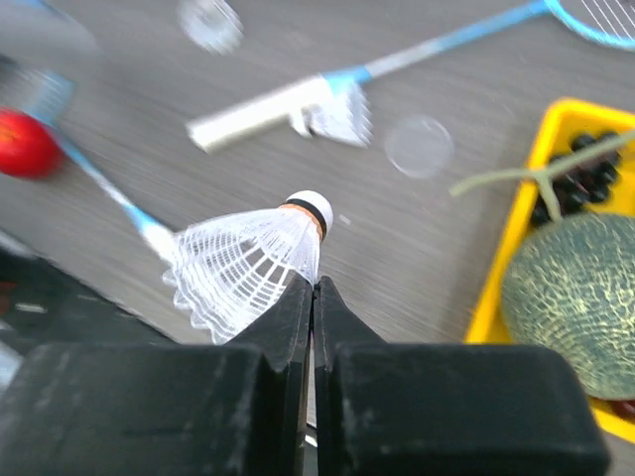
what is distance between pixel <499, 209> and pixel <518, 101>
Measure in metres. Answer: 0.123 m
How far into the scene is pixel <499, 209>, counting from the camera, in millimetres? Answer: 378 mm
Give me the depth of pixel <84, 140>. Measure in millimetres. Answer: 491 mm
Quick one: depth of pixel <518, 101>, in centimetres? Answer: 40.4 cm
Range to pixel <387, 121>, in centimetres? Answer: 42.4 cm
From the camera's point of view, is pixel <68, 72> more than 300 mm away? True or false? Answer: true
